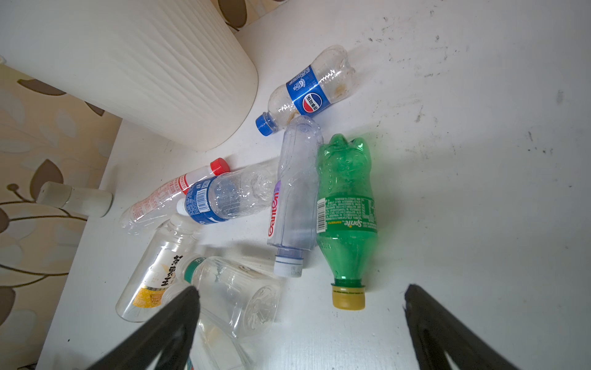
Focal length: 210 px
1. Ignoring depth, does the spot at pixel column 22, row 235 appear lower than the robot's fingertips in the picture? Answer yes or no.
No.
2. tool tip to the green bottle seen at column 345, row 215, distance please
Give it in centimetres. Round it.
The green bottle seen at column 345, row 215 is 11 cm away.
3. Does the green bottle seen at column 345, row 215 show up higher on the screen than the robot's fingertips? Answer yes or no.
Yes.
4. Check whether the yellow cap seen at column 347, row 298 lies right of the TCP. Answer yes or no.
Yes.
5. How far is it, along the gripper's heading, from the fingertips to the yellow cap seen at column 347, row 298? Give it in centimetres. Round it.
The yellow cap seen at column 347, row 298 is 6 cm ahead.
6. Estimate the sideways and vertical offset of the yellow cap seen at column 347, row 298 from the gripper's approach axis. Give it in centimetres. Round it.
It's 4 cm to the right and 8 cm down.
